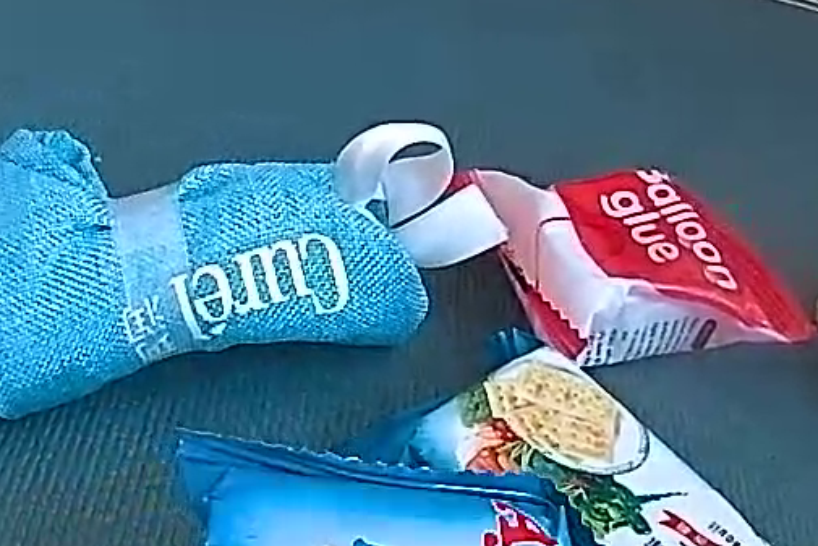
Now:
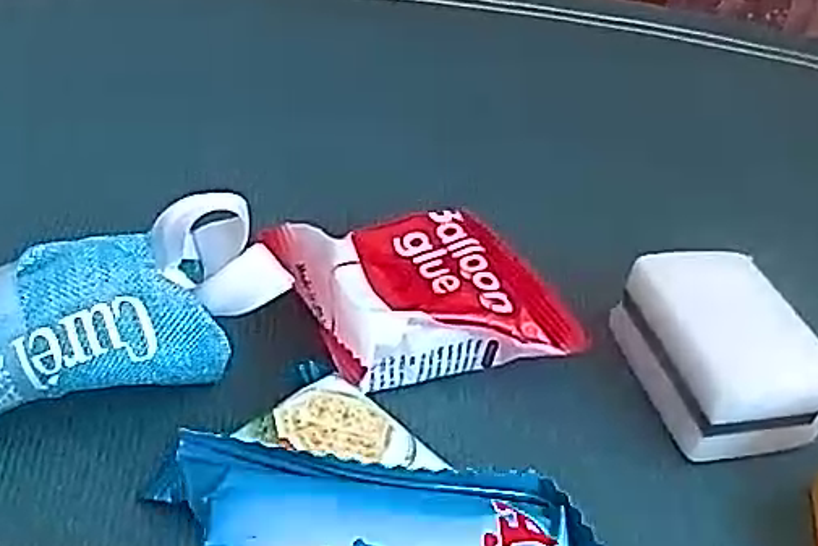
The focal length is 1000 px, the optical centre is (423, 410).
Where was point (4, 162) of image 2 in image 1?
[135, 83]
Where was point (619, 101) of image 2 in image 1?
[791, 75]
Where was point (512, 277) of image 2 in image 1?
[730, 251]
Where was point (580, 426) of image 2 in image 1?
[798, 424]
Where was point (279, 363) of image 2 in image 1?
[473, 329]
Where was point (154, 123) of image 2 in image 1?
[304, 54]
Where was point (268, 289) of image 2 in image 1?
[478, 239]
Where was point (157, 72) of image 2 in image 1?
[303, 1]
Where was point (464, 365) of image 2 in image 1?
[678, 344]
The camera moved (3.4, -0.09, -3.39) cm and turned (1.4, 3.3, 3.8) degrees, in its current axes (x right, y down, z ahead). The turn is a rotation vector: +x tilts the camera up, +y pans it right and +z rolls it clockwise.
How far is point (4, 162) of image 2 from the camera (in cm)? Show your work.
Match in image 1: (135, 83)
Lens distortion: too large to triangulate
Depth ≈ 31.5 cm
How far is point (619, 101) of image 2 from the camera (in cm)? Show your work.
Match in image 1: (791, 75)
Lens distortion: too large to triangulate
Depth ≈ 42.0 cm
